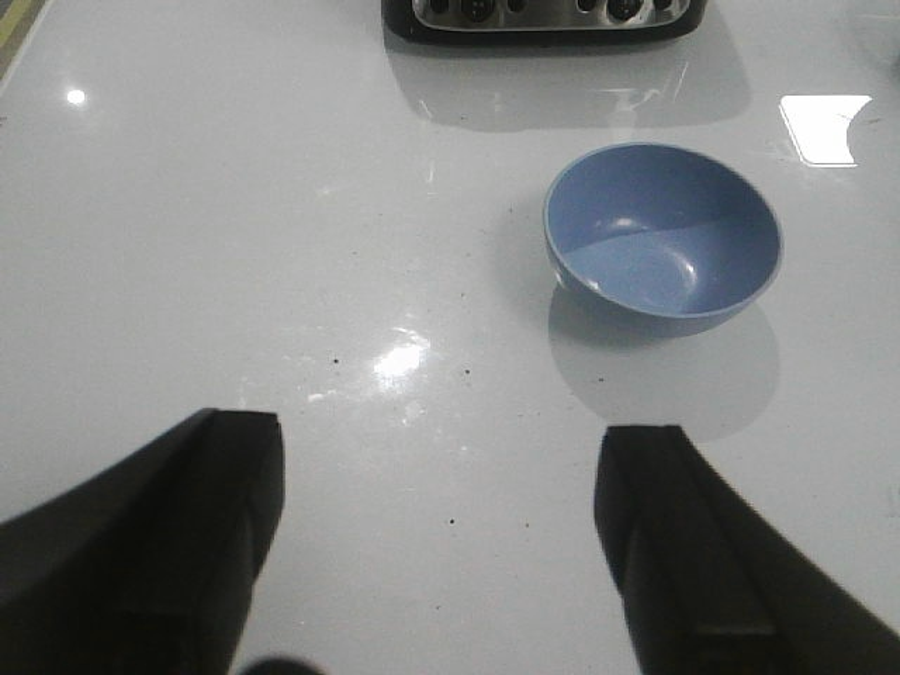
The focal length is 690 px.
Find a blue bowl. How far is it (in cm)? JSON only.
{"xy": [664, 242], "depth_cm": 45.2}
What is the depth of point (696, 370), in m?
0.403
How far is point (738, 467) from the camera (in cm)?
36.8
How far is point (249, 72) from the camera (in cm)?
56.5
